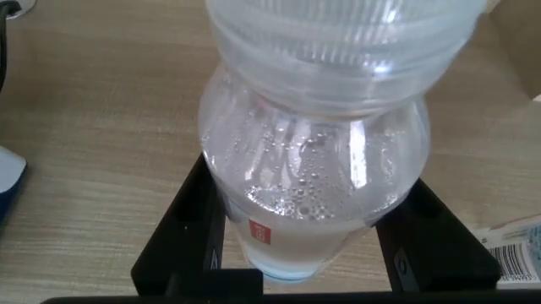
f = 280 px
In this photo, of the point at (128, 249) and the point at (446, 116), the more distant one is the point at (446, 116).
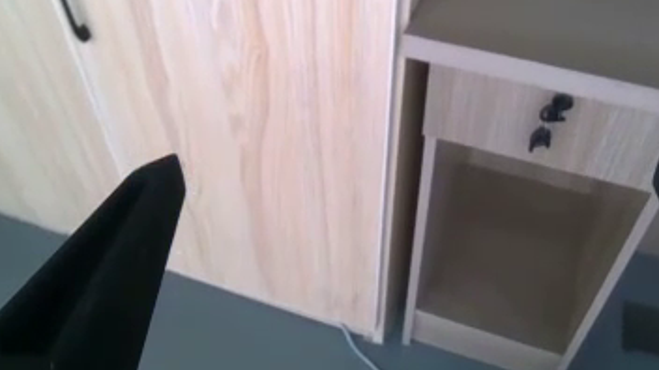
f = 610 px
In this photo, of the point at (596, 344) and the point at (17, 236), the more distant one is the point at (17, 236).
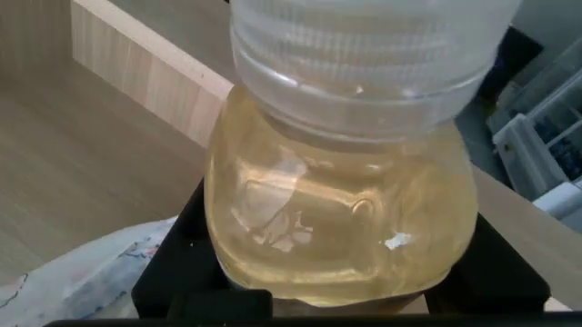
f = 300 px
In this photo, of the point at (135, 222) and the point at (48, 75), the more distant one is the point at (48, 75).
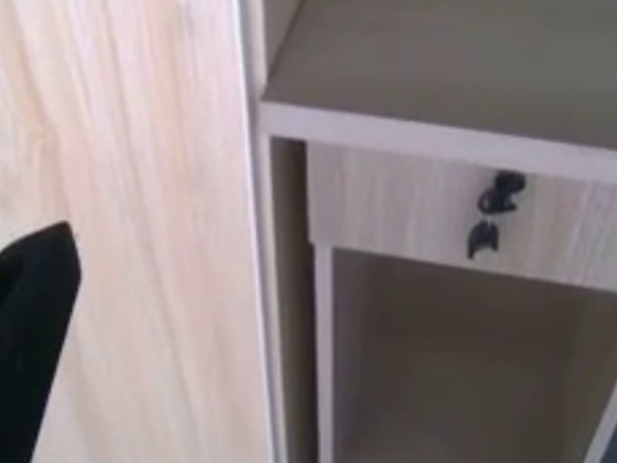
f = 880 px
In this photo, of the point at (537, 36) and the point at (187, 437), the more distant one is the point at (187, 437).
